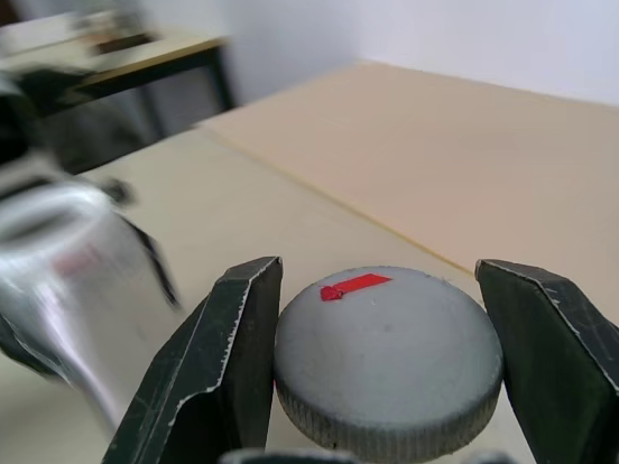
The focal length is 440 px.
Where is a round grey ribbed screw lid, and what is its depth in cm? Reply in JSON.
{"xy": [389, 358], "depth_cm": 8.1}
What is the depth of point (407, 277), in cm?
10.1
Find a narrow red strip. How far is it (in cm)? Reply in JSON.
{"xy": [332, 293], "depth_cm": 9.8}
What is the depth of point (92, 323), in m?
0.140
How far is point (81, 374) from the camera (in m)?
0.141
